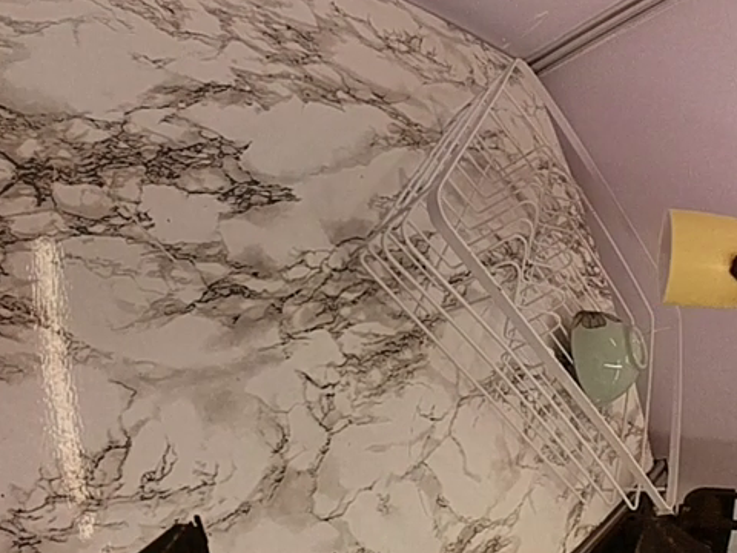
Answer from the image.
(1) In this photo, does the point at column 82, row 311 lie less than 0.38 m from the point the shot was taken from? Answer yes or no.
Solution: Yes.
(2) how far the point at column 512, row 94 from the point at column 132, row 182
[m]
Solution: 0.611 m.
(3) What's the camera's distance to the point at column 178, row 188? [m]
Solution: 0.327 m.
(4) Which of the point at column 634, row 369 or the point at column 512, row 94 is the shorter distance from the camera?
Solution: The point at column 634, row 369.
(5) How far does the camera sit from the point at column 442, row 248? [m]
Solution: 0.493 m.
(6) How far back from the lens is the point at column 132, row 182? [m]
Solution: 0.305 m.
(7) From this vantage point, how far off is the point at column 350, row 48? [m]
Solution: 0.504 m.
